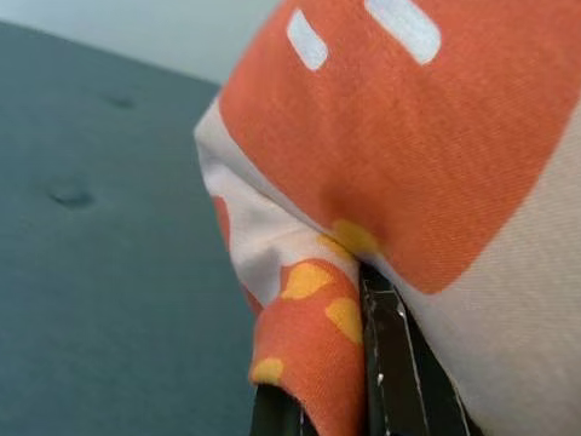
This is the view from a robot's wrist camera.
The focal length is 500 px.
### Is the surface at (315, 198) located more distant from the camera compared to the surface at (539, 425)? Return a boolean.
True

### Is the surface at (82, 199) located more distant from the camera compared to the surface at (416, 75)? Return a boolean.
True

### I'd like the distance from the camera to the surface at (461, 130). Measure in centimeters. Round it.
6 cm.

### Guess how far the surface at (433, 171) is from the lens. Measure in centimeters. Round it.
7 cm.

